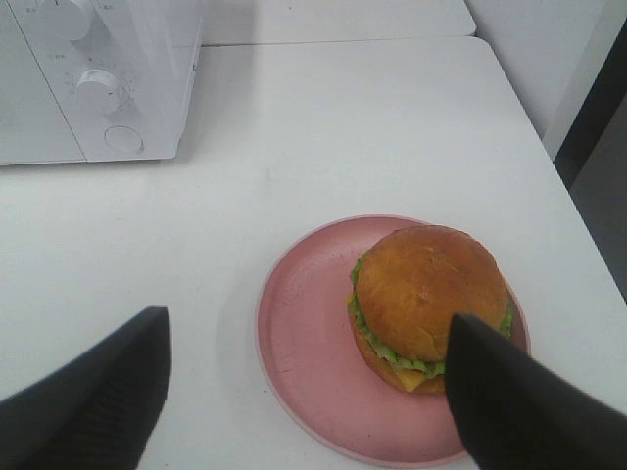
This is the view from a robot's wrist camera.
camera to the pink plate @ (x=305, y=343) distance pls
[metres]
Depth: 0.396 m.

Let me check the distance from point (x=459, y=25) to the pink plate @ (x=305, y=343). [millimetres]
Close to 528 mm.

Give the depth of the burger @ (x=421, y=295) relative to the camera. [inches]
I'd estimate 12.3 in.

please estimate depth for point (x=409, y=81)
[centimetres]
Looks like 62.1 cm.

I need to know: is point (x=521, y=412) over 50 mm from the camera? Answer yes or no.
Yes.

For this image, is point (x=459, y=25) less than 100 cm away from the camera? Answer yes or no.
Yes.

